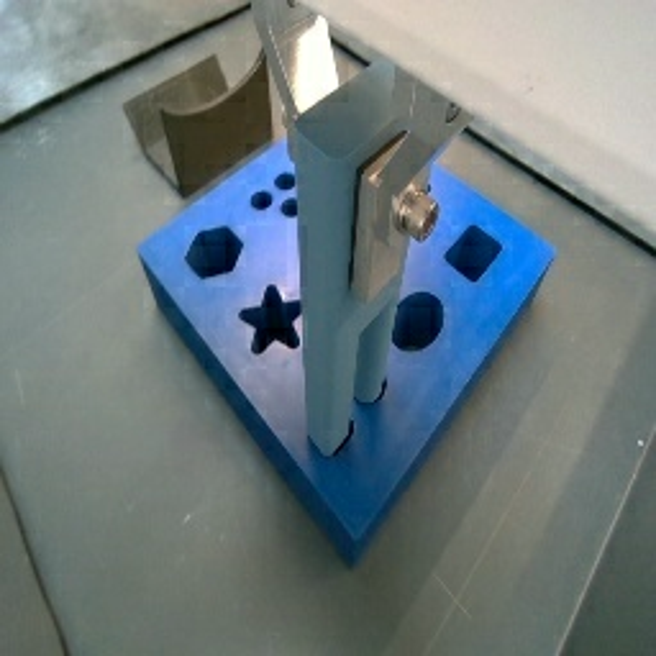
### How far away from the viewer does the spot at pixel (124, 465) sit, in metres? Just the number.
0.277

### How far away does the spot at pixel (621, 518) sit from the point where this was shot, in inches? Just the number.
10.1

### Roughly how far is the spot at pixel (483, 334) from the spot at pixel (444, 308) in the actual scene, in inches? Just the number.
1.1

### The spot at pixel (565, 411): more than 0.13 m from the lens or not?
Yes

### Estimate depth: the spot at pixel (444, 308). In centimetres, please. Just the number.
27.6

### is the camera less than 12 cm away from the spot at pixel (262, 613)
No

